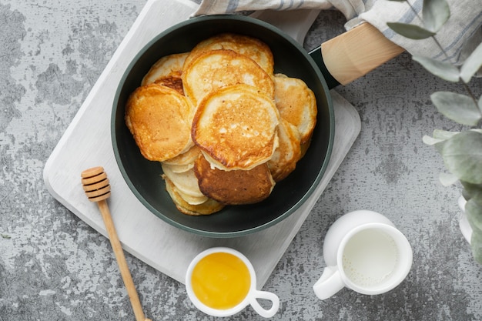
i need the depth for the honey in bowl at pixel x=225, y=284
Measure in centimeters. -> 90.9cm
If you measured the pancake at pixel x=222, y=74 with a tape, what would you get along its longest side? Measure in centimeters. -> 8.9cm
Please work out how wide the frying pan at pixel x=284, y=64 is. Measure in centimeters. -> 22.9cm
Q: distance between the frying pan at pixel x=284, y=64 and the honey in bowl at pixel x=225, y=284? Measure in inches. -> 9.7in
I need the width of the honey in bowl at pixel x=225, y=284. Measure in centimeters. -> 7.5cm
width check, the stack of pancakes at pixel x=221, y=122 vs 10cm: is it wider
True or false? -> true
